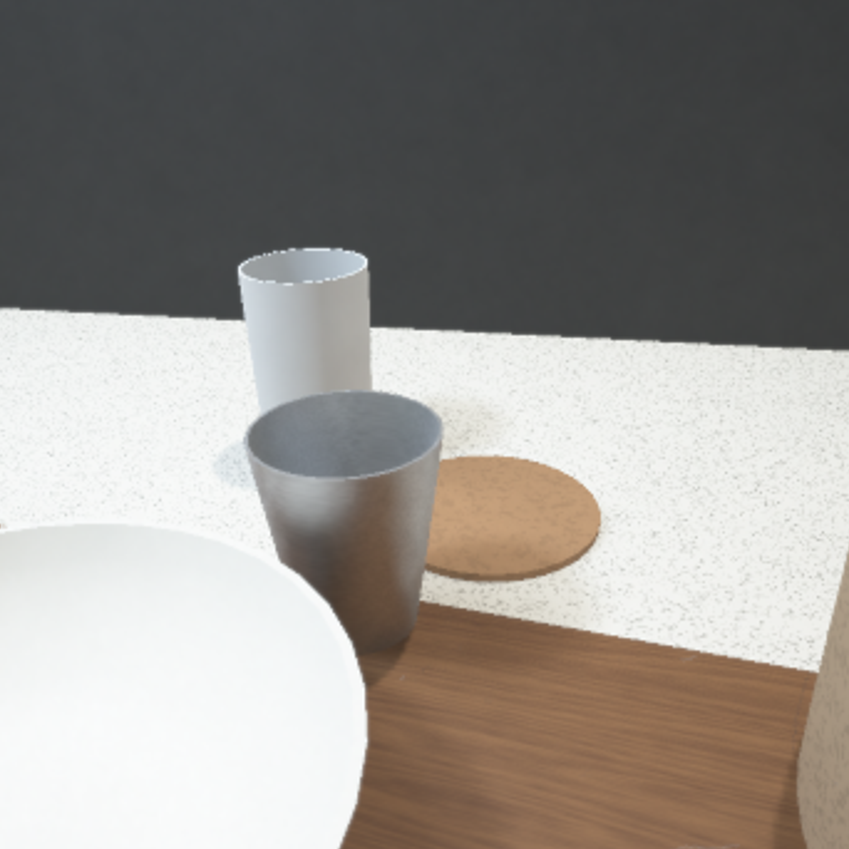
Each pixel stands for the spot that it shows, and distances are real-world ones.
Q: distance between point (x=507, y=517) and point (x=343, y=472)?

roughly 9 cm

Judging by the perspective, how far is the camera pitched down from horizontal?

roughly 26 degrees

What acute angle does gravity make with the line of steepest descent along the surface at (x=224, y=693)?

roughly 50 degrees

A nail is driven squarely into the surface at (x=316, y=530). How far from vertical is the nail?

roughly 82 degrees

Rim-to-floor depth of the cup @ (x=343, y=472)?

roughly 7 cm

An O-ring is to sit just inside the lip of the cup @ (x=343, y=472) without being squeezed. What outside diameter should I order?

roughly 6 cm

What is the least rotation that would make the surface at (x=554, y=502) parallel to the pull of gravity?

roughly 90 degrees

